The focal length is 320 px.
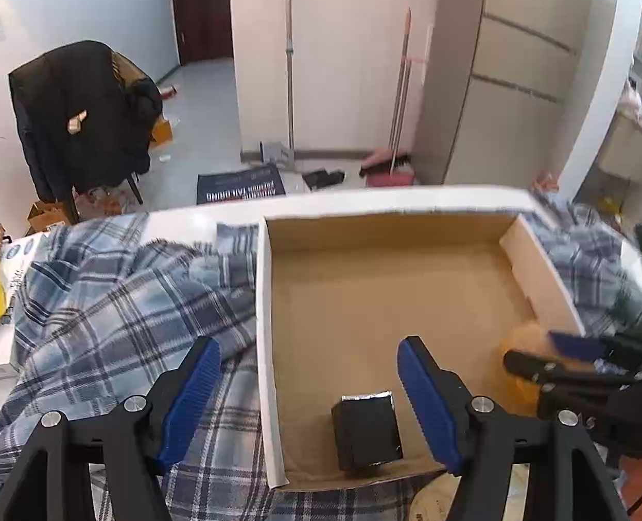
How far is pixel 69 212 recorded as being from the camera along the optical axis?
1.20 meters

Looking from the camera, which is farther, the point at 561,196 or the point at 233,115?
the point at 233,115

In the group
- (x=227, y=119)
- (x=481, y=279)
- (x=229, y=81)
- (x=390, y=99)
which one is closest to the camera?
(x=481, y=279)

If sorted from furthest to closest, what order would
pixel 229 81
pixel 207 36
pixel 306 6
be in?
pixel 207 36 → pixel 229 81 → pixel 306 6

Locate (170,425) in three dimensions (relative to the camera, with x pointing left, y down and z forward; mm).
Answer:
(38, 42, 66)

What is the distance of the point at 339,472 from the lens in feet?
0.52

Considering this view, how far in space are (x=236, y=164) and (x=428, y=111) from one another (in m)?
1.06

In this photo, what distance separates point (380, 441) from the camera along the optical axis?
0.15 meters

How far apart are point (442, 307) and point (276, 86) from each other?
1453 millimetres

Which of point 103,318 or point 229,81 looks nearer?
point 103,318

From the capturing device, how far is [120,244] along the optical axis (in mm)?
258

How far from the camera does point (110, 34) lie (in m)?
1.67

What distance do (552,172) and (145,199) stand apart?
2.22 m

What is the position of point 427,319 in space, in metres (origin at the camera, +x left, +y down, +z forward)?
(-0.082, 0.045, 0.233)

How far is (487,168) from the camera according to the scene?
4.033ft

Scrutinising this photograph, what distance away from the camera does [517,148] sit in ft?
3.74

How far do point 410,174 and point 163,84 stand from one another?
9.457ft

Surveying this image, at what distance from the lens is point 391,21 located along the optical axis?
3.673ft

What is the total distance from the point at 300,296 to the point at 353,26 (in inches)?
56.10

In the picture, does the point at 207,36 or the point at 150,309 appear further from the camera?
the point at 207,36

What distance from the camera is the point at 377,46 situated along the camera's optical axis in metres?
1.22

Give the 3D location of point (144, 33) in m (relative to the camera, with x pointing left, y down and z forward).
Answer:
(1.773, -2.324, 2.219)

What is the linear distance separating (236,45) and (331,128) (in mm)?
659
